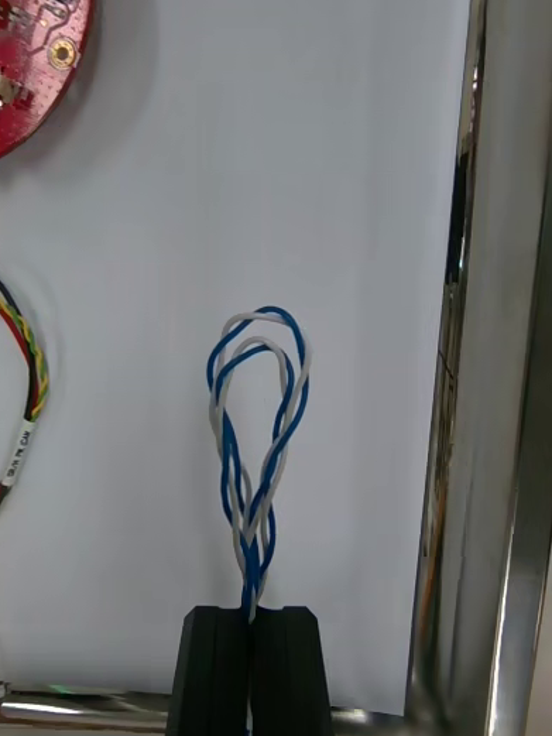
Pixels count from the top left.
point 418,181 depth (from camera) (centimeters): 15.4
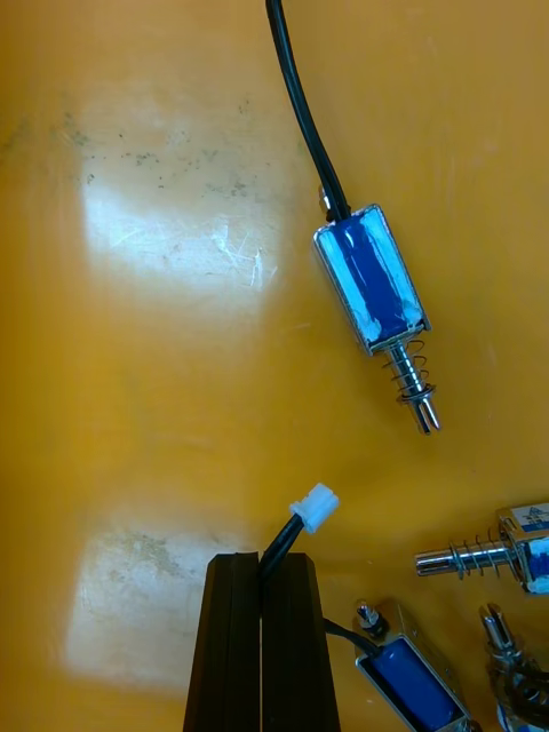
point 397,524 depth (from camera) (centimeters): 11.8
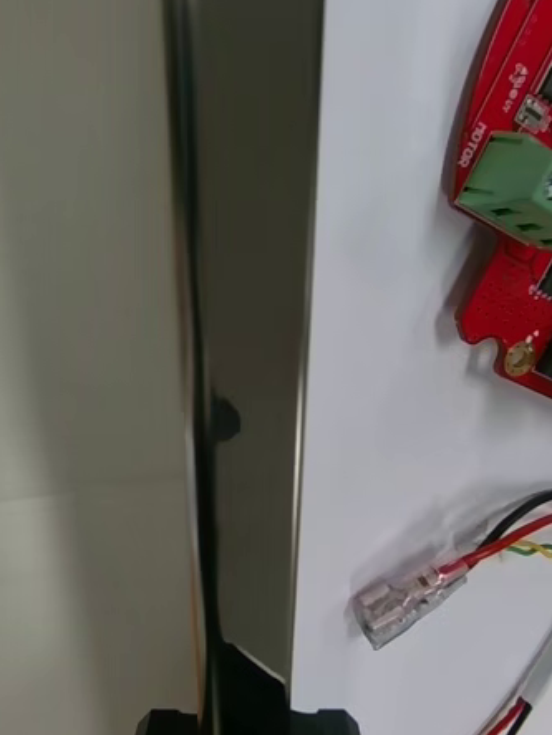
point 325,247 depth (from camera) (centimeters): 11.5
